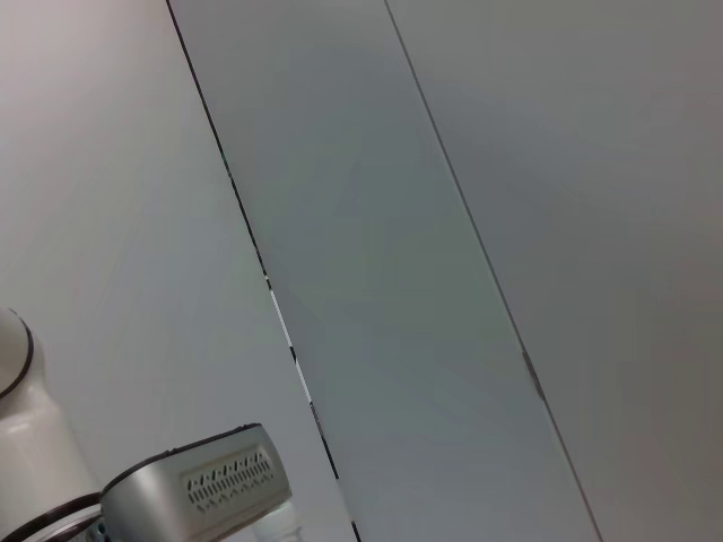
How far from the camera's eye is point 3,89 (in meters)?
0.868

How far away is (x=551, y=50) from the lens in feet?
1.800

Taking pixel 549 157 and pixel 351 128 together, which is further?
pixel 351 128

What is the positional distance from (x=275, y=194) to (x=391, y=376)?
29.3cm

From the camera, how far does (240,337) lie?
935 millimetres

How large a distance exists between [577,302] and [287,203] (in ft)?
1.427

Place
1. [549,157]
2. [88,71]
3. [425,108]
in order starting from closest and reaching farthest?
1. [549,157]
2. [425,108]
3. [88,71]

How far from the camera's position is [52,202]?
863 mm

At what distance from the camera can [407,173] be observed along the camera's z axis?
70.9 centimetres

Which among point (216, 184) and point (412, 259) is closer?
point (412, 259)

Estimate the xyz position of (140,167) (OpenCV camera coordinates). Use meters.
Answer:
(-0.309, -0.143, 0.931)

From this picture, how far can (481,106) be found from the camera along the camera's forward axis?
2.017 ft

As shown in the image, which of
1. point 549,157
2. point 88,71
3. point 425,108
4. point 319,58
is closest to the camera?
point 549,157

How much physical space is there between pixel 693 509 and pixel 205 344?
60.3 centimetres

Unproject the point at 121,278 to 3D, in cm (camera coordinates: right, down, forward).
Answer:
(-31.6, 0.7, 87.9)

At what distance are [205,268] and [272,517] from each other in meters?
0.528

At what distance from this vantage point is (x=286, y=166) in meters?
0.876

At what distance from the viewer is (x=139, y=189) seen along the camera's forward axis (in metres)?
0.922

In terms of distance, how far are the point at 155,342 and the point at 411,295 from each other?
0.350 meters

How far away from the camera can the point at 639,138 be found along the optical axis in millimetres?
509

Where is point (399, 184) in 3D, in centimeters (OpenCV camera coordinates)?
(3.2, -9.3, 72.2)

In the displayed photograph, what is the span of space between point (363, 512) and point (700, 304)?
1.854 feet

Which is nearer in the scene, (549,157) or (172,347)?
(549,157)
